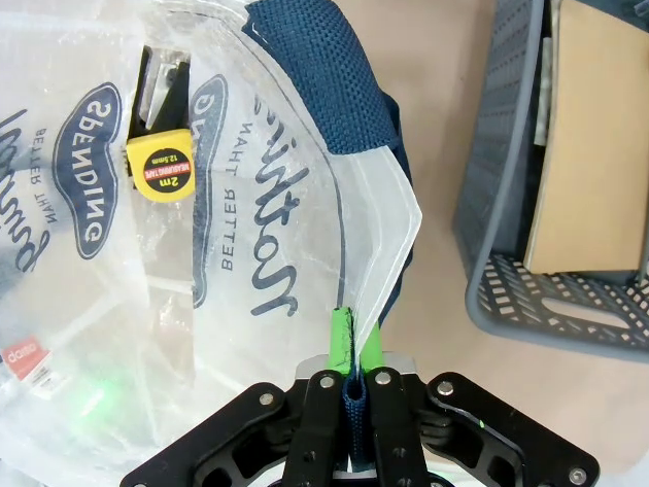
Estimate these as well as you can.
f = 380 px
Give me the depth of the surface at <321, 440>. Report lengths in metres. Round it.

The depth is 0.08 m.

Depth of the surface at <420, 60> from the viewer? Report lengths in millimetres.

275 mm from the camera.

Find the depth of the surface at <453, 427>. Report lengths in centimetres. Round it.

9 cm.

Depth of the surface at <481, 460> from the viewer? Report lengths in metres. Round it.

That's 0.08 m.

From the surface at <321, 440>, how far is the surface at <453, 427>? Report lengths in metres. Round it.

Approximately 0.04 m.

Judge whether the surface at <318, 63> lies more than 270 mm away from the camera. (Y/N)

N

